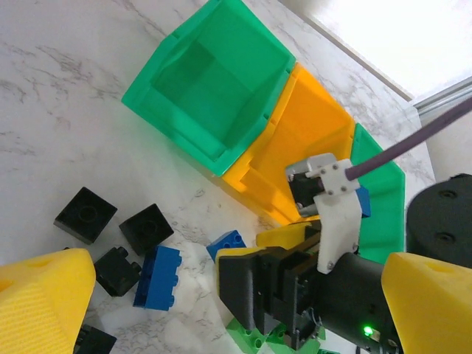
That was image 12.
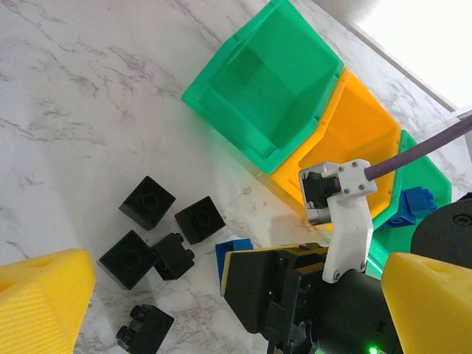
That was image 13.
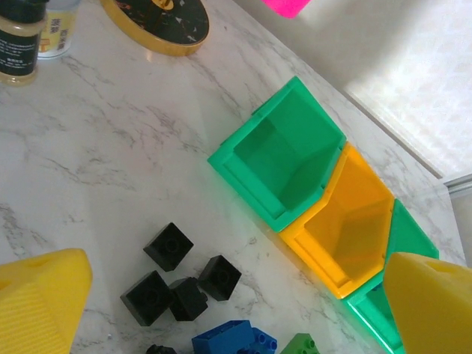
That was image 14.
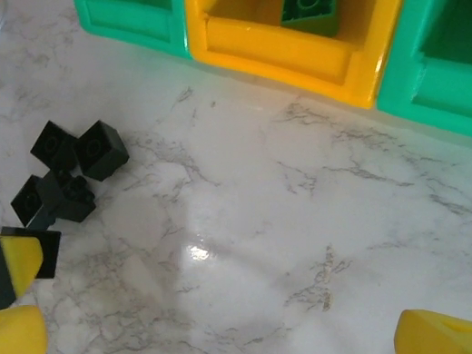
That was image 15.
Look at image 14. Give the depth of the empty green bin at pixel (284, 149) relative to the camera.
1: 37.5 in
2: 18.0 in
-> 2
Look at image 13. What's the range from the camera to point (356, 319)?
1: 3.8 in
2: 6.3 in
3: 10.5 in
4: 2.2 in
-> 2
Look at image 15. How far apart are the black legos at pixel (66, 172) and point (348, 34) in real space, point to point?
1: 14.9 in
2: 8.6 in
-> 2
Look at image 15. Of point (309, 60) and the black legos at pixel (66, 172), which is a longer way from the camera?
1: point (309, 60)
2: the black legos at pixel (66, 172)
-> 2
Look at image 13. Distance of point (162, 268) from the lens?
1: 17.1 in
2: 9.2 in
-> 2
